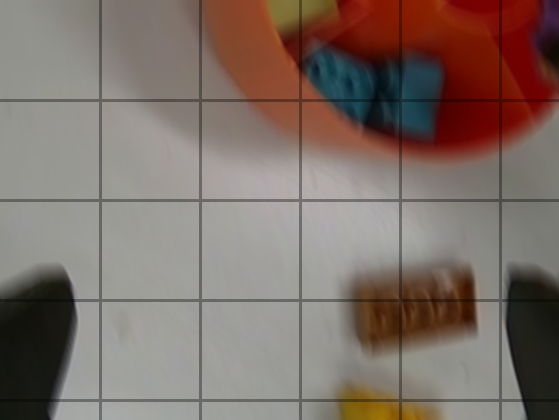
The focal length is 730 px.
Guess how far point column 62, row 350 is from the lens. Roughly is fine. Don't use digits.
Fifteen centimetres.
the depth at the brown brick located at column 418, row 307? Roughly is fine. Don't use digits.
Thirty-seven centimetres.
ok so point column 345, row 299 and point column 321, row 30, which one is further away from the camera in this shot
Point column 345, row 299.
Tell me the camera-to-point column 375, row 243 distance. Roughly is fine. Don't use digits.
Thirty-six centimetres.
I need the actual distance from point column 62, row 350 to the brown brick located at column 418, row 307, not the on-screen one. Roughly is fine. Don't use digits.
Twenty-five centimetres.
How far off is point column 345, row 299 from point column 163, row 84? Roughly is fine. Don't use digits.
Thirteen centimetres.
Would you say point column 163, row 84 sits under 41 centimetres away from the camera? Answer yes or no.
Yes.
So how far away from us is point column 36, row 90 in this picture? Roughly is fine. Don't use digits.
Thirty centimetres.
